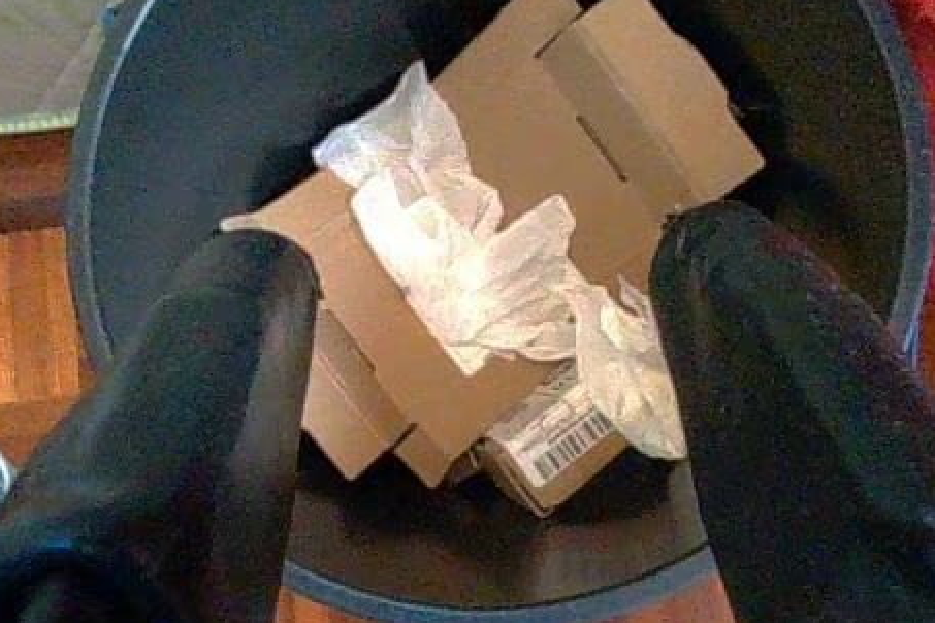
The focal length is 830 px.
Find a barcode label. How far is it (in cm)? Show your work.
Position in the image: (593, 428)
Endpoints: (535, 474), (604, 419)
Size in pixels = √((604 - 535)² + (474 - 419)²) = 88 px
Real size ≈ 3.9 cm
Depth = focal length × real size / size in pixels = 830 × 3.9 / 88 = 36.8 cm
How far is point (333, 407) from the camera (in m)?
0.377
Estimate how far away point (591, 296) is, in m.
0.382
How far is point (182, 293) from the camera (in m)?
0.073
